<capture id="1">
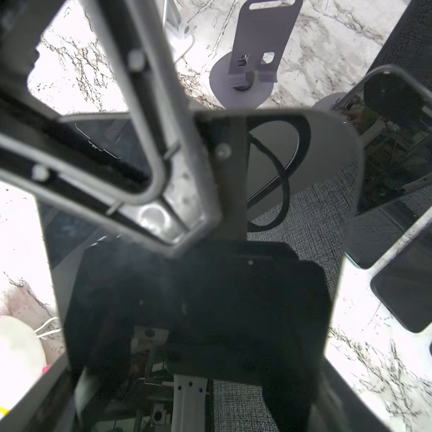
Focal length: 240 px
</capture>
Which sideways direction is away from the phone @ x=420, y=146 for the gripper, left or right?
Left
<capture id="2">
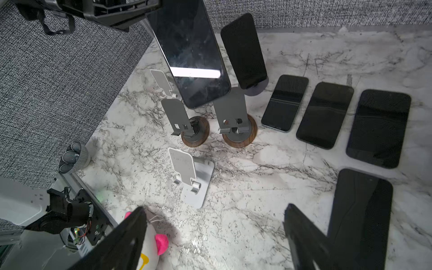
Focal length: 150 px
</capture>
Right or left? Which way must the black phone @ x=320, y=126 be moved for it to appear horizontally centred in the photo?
Left
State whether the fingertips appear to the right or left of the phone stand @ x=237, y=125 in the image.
Left
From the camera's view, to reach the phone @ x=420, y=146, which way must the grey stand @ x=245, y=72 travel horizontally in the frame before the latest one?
Right
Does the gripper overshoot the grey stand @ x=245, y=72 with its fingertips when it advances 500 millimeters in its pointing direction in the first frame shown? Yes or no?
Yes
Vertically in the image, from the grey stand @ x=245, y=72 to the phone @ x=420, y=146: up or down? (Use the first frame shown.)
Down
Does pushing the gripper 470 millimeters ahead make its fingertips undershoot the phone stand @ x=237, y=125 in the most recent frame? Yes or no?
No
